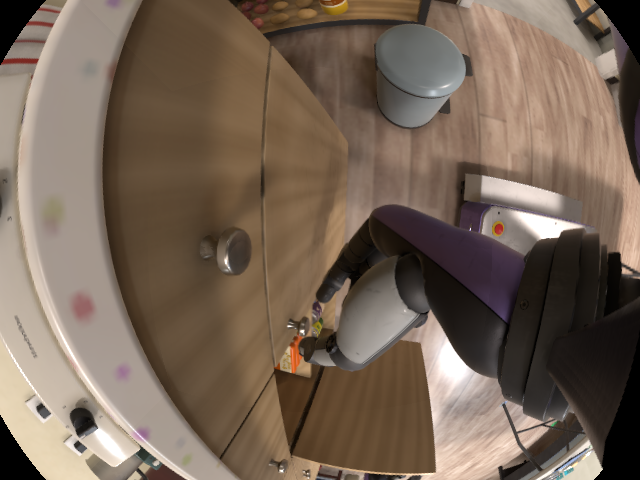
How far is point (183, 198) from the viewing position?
10.9 cm

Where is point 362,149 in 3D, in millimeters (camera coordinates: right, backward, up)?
(170, -818, 362)

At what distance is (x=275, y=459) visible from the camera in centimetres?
25.7

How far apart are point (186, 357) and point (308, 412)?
614mm

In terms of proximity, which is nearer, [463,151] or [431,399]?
[463,151]

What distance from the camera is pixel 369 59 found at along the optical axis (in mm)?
702

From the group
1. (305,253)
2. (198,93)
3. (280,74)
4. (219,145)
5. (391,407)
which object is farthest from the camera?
(391,407)

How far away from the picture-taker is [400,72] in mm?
400

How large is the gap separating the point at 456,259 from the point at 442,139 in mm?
866

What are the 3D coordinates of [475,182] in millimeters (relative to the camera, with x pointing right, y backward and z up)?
(533, -604, 197)

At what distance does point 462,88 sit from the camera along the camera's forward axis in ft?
2.08

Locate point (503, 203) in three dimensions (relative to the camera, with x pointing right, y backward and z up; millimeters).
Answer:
(643, -574, 128)

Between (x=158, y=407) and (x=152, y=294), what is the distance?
0.191 feet

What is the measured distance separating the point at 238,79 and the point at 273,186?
4.54 inches

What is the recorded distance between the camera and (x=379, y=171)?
824mm

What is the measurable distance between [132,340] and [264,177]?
0.18m

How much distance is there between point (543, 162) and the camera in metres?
0.59

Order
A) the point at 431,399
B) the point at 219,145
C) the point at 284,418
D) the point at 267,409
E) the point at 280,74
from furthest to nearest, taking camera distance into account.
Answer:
the point at 431,399 > the point at 284,418 > the point at 267,409 > the point at 280,74 > the point at 219,145

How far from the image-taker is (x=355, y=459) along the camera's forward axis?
0.36 metres

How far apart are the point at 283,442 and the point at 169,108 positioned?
518 millimetres

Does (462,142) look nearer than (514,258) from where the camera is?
No

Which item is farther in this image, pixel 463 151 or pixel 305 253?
pixel 463 151

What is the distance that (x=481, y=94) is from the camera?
613 millimetres
